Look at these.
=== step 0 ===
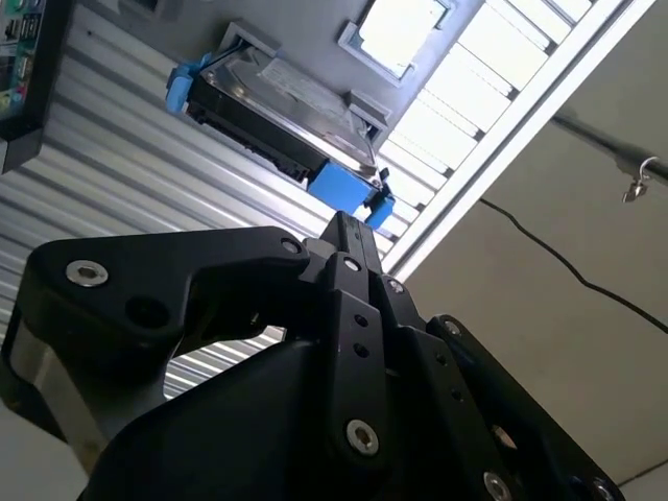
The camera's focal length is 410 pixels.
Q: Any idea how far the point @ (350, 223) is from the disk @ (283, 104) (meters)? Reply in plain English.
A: The disk @ (283, 104) lies at a distance from the point @ (350, 223) of about 0.087 metres.
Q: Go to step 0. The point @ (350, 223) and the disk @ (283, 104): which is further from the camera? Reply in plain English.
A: Ranking the point @ (350, 223) and the disk @ (283, 104) by depth, the farther comes out as the disk.
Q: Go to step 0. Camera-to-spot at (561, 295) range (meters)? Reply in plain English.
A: The range from the camera to the spot at (561, 295) is 1.462 metres.
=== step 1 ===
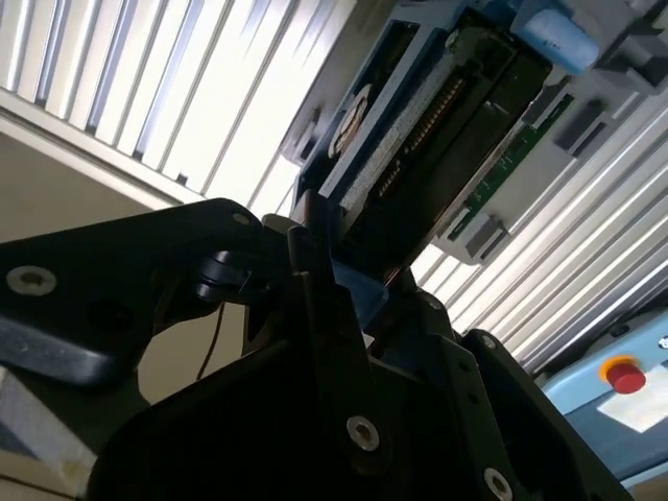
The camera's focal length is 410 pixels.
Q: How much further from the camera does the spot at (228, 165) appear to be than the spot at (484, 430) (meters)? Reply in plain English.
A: Along the viewing axis, the spot at (228, 165) lies beyond the spot at (484, 430) by 0.270 metres.
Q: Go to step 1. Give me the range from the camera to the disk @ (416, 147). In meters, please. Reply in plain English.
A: In camera coordinates, the disk @ (416, 147) has a depth of 0.123 metres.
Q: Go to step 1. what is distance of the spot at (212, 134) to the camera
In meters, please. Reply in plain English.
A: The spot at (212, 134) lies at roughly 0.334 metres from the camera.
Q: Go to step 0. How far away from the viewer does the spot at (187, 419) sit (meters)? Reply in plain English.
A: Looking through the camera, the spot at (187, 419) is about 0.061 metres away.
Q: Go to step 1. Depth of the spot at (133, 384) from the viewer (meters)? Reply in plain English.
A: The depth of the spot at (133, 384) is 0.069 metres.
